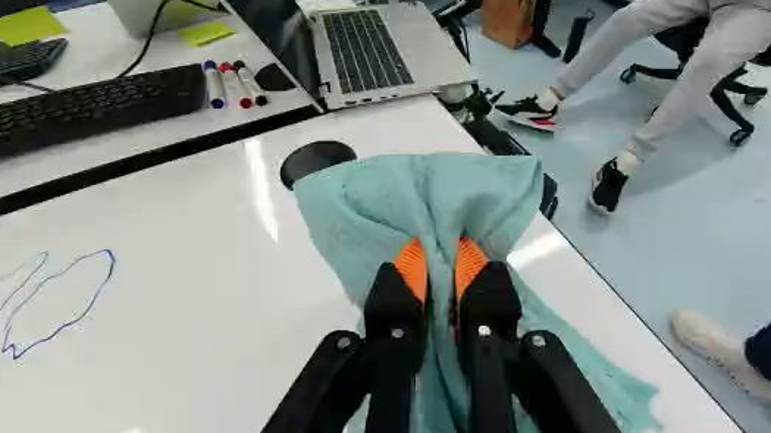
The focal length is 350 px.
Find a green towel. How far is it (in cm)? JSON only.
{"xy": [363, 207], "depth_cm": 17.0}
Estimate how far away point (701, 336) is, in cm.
96.1
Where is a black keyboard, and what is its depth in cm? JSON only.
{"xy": [367, 60], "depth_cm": 54.5}
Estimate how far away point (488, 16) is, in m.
2.188
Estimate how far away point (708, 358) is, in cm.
96.0
